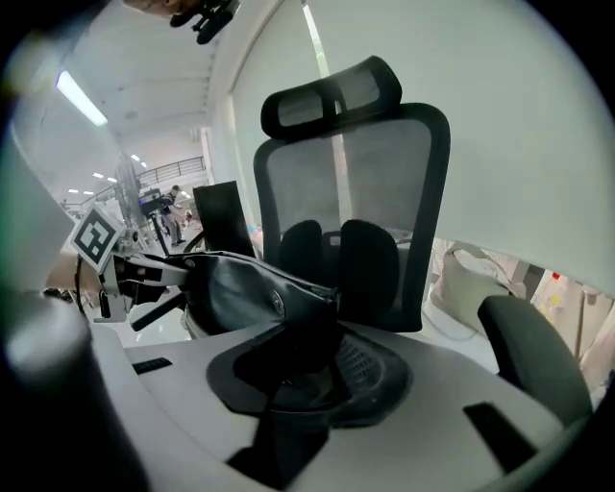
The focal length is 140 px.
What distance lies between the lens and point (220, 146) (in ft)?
6.047

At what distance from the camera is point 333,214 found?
1.247ft

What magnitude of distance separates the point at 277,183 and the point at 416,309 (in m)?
0.523

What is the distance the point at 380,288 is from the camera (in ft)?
1.044

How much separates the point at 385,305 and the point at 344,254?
0.540 feet

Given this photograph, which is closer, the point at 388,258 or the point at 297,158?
the point at 388,258

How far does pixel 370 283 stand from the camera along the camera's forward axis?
0.326m

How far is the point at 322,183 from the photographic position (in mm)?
387

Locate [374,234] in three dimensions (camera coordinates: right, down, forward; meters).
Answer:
(0.141, -0.027, 0.305)

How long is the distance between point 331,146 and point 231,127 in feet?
7.940

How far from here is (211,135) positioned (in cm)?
230.2

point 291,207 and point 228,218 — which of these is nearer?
point 291,207

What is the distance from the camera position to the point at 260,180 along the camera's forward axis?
43.1 cm

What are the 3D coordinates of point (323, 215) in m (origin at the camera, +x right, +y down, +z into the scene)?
(0.035, -0.087, 0.390)

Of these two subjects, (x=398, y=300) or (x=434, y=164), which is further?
(x=398, y=300)

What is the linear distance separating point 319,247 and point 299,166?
0.818 feet

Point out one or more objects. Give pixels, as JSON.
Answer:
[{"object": "beige bag", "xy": [470, 280]}]

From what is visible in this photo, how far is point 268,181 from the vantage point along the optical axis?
0.428 metres
